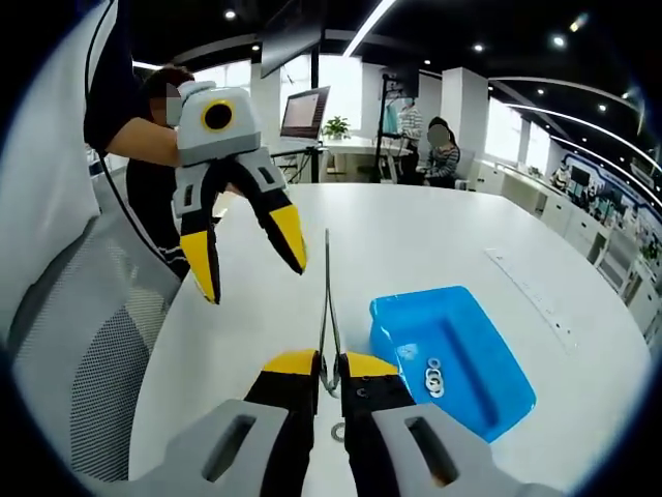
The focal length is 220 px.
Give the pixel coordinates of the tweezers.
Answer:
(326, 301)

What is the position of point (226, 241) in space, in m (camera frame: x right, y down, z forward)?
(-0.205, -0.021, 0.385)

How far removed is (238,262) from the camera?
333mm

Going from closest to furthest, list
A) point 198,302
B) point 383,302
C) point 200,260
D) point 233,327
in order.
1. point 200,260
2. point 383,302
3. point 233,327
4. point 198,302

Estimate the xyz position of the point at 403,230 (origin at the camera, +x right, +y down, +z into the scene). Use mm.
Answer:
(152, -48, 446)

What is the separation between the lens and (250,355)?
0.654 ft

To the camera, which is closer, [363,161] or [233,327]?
[233,327]

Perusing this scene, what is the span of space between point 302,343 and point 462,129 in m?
4.37

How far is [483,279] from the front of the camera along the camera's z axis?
12.21 inches

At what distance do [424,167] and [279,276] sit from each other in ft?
7.43

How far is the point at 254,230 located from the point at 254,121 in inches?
11.57

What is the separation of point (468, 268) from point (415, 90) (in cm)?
168.9

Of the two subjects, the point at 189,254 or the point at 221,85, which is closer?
the point at 189,254

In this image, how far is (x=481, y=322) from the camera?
0.600ft

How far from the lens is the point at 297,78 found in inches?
125.71

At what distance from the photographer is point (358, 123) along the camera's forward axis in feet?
12.27

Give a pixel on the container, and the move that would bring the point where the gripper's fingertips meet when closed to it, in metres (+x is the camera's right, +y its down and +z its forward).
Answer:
(470, 330), offset (0.150, 0.025, 0.072)

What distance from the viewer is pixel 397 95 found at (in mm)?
1454

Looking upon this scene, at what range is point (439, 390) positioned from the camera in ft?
0.53

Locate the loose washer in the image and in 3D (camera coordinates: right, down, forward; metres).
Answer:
[339, 430], at (0.006, 0.150, 0.140)
